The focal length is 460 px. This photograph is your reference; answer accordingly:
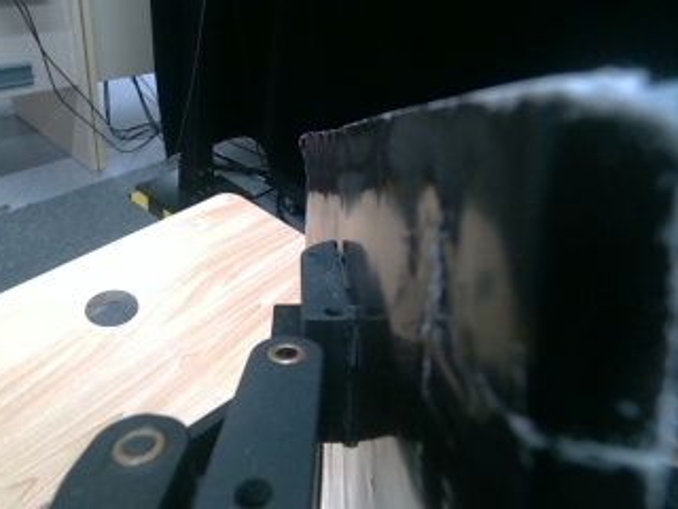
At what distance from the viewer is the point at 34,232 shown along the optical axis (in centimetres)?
131.3

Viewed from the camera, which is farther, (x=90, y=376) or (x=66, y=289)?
(x=66, y=289)

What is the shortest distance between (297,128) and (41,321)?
1233mm

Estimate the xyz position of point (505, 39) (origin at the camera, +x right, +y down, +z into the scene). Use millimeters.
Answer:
(374, -487, 1068)

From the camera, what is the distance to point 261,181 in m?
1.775

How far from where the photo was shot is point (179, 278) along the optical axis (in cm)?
49.0

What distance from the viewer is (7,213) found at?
52.83 inches

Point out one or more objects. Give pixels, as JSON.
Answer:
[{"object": "magazine", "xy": [532, 287]}]

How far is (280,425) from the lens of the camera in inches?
2.35

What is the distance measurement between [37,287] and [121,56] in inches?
52.11

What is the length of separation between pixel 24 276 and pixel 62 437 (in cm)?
106.4

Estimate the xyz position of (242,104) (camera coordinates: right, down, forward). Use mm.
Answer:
(-340, -524, 1589)

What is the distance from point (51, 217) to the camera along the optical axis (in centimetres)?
137.7

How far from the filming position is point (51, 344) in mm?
392

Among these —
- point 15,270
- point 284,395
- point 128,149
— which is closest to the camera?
point 284,395

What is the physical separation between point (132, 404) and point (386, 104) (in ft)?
3.733

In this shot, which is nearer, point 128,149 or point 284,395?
point 284,395

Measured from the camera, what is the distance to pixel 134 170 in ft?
5.480
